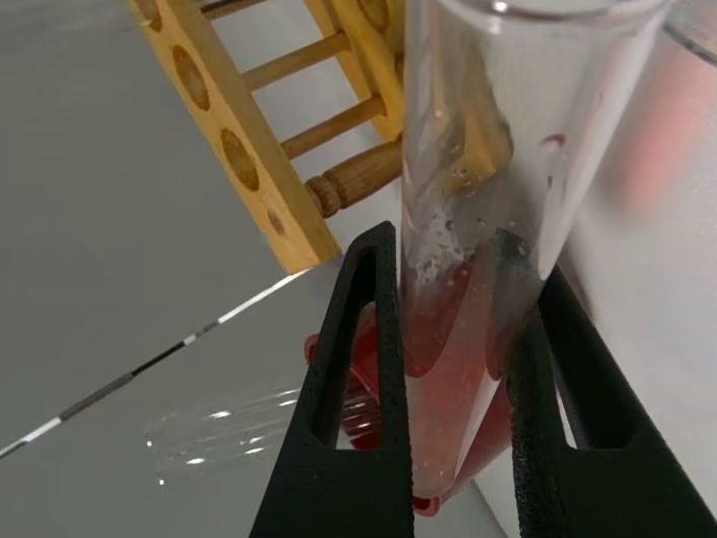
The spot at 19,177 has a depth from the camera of 39 centimetres.
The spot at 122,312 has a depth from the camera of 40 centimetres.
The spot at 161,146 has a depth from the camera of 42 centimetres.
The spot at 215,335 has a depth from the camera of 42 centimetres.
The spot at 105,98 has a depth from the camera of 41 centimetres.
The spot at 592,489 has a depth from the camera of 7 centimetres.
